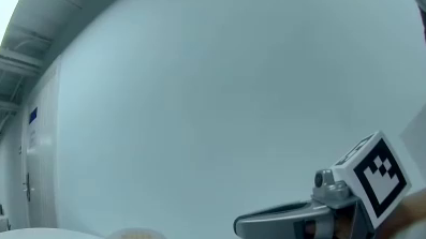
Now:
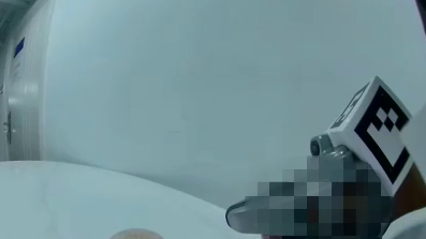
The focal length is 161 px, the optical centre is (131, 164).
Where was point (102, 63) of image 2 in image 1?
[104, 152]
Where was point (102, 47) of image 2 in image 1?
[103, 137]
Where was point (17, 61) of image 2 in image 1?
[32, 128]
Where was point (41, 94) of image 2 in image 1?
[56, 166]
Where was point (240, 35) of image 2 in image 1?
[214, 135]
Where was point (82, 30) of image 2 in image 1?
[85, 116]
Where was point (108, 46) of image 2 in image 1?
[108, 137]
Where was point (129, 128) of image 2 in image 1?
[130, 210]
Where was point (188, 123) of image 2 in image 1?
[175, 212]
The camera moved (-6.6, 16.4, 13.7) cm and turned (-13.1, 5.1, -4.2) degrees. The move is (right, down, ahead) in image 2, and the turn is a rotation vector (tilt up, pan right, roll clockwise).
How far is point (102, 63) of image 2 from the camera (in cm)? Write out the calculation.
Same point in image 1: (104, 152)
Lens distortion: too large to triangulate
Depth by eye ≈ 57.9 cm
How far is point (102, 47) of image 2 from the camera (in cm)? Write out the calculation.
Same point in image 1: (103, 137)
Lens distortion: too large to triangulate
Depth by eye ≈ 56.8 cm
